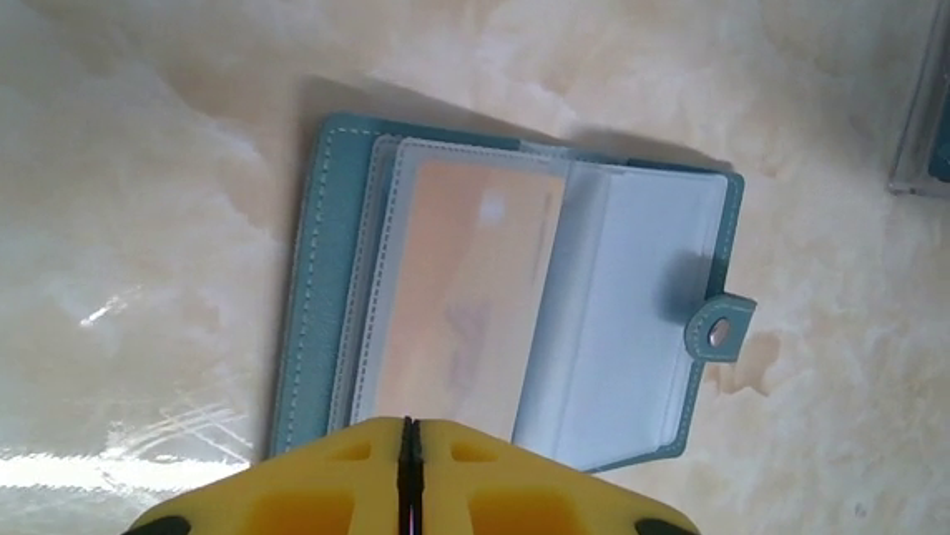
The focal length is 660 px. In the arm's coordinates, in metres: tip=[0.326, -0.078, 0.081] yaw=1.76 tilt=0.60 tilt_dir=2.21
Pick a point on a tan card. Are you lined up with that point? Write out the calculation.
Tan card: pixel (477, 289)
Where the gripper would land if lowered straight down: (258, 307)
Error right in the image ≈ 0.054 m
Error up in the image ≈ -0.001 m
Image right, in the arm's axes = (cos(yaw), sin(yaw)) = (cos(1.76), sin(1.76)) = (-0.188, 0.982)
Image up, in the arm's axes = (-sin(yaw), cos(yaw)) = (-0.982, -0.188)
Move = error right × image right + error up × image up = 0.054 × (-0.188, 0.982) + (-0.001) × (-0.982, -0.188) = (-0.009, 0.053) m
New position = tip + move = (0.326, -0.078) + (-0.009, 0.053) = (0.317, -0.025) m
Distance to move = √((-0.009)² + 0.053²) = 0.054 m
Lined up (within 0.02 m)? 0.054 ≥ 0.02, so no
